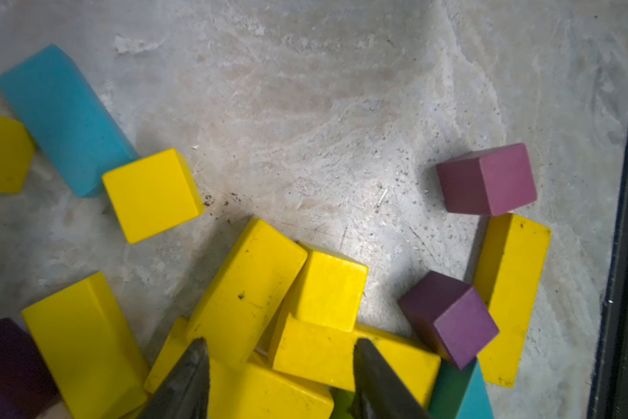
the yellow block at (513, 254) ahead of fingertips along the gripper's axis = 6 cm.
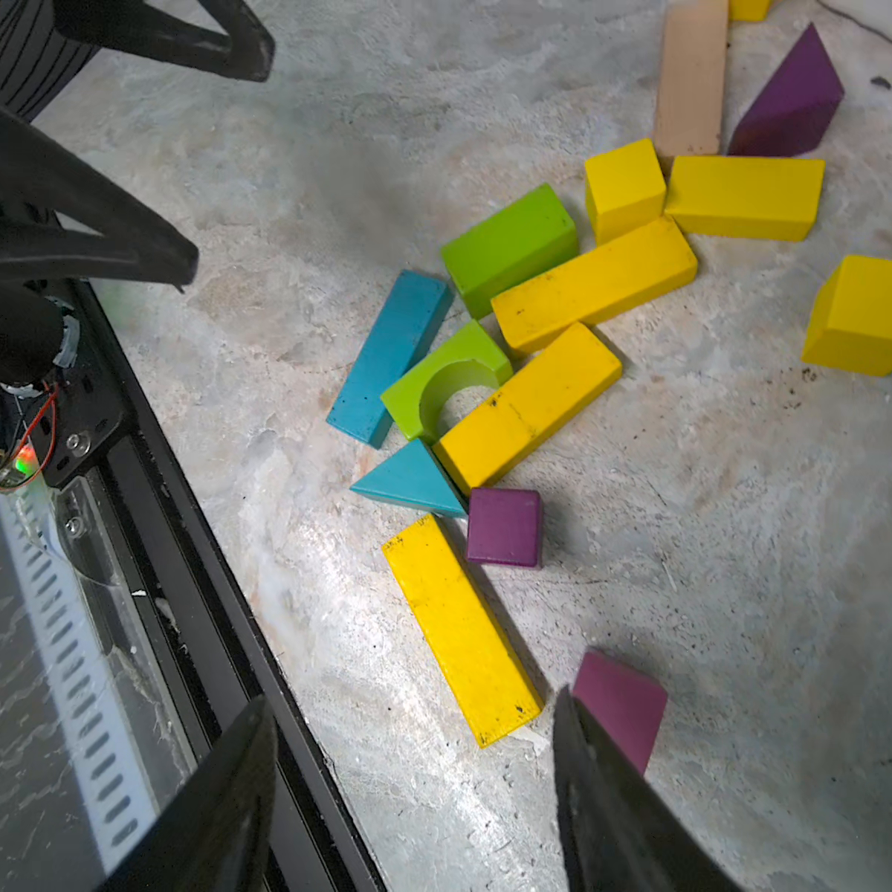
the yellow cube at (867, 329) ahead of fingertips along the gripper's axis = 13 cm.
